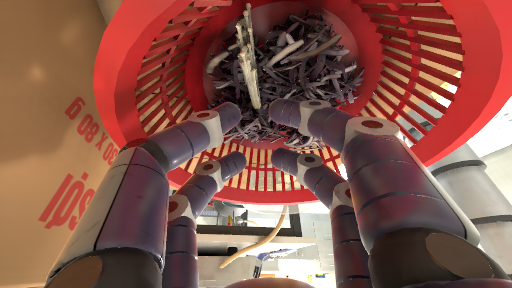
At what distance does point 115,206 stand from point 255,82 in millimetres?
141

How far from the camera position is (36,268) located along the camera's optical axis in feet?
0.421

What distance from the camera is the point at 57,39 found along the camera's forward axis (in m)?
0.123

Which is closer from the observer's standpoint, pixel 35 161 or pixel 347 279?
pixel 347 279

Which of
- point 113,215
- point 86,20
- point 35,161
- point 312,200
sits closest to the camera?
point 113,215

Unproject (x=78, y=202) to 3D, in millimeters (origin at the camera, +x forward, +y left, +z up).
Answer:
(160, 158, -52)

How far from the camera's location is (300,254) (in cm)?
280.8

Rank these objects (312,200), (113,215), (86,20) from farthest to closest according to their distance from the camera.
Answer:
(312,200) > (86,20) > (113,215)

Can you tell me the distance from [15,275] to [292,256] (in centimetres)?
320.5

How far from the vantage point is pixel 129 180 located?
0.079m

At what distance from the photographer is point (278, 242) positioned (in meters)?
0.583

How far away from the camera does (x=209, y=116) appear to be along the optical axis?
14.7cm

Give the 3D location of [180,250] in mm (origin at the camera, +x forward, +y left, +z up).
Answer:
(112, 47, -66)

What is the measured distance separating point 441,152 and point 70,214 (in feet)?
1.078

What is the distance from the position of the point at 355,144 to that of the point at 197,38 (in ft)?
0.514

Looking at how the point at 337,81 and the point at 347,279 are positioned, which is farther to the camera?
the point at 337,81

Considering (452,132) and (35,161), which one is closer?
(35,161)

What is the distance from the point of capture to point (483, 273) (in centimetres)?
4.1

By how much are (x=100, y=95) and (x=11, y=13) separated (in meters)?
0.057

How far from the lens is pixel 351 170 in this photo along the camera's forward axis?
91mm

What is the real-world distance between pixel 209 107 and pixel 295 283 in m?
0.206

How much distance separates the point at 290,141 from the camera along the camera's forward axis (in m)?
0.251

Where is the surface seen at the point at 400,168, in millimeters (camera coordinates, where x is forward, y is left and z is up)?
(72, -58, -10)
